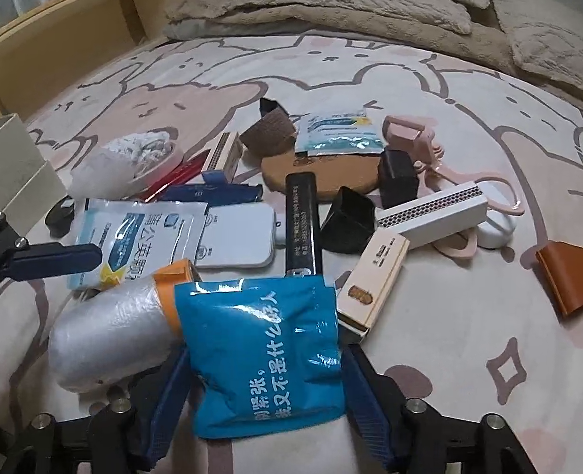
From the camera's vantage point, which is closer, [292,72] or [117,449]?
[117,449]

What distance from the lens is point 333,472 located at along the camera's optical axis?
0.087m

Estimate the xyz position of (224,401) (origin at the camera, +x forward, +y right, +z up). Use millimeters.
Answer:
(93, -24, -61)

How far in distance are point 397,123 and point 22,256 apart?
25.3cm

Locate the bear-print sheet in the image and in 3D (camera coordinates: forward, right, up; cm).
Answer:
[476, 351], at (11.4, 9.4, -5.2)

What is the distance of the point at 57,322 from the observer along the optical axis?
0.105 metres

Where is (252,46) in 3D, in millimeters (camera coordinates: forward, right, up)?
(527, -74, 416)

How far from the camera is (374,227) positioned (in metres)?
0.151

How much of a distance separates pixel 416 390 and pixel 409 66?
17.92 inches

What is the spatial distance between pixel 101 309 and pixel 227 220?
0.295ft

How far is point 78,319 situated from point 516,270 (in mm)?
247

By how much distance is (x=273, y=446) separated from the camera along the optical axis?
0.097m

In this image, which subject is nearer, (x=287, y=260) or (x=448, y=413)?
(x=448, y=413)

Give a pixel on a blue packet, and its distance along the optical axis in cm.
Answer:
(265, 355), 9.9 cm

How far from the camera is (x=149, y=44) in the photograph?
0.704 meters

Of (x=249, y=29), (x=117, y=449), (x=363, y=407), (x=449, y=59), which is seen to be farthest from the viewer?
(x=249, y=29)

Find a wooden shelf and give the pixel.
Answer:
[77,35]

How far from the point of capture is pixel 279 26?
58.8 cm

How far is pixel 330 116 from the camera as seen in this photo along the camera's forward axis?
0.841 feet

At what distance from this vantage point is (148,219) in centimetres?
17.8
